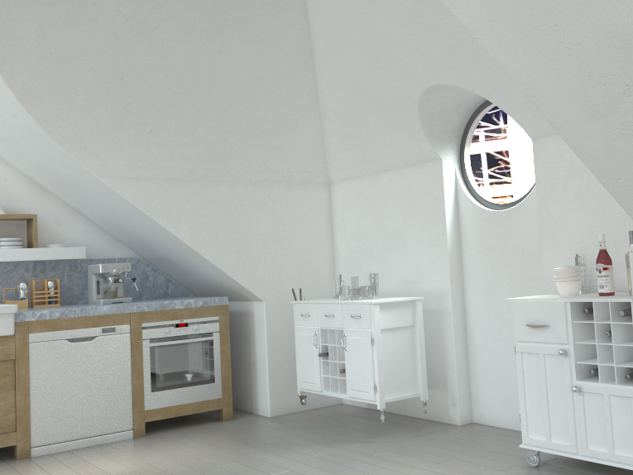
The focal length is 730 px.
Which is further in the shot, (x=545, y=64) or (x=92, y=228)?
(x=92, y=228)

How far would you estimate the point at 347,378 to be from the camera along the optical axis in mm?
5103

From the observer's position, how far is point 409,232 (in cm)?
553

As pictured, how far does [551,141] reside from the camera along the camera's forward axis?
4.44 meters

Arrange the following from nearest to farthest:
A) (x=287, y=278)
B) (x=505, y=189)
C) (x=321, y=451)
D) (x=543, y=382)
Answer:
(x=543, y=382), (x=321, y=451), (x=287, y=278), (x=505, y=189)

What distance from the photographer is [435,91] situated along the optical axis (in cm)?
479

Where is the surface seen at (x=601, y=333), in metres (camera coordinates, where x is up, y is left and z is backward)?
(-0.49, -1.44, -3.68)

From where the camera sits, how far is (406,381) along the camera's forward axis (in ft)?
16.5

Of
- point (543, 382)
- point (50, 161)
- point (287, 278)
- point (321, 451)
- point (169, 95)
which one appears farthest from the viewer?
point (287, 278)

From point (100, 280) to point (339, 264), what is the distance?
195 centimetres

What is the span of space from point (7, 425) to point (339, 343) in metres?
2.27

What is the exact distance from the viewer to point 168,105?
5.06 meters

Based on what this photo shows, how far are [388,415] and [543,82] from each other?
3.82 metres

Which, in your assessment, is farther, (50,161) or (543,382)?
(50,161)

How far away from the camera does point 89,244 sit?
20.5ft

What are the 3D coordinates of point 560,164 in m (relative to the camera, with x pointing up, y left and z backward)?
(0.44, -1.48, -4.39)

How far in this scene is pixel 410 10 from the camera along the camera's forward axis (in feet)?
13.9

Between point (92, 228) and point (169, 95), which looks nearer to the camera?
point (169, 95)

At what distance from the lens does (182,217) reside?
5.55 meters

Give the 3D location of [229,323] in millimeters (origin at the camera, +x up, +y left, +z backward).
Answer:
(-743, 747, -6383)

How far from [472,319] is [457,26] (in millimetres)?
2092

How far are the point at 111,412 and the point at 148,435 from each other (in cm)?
34

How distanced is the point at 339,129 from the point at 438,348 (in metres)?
1.81
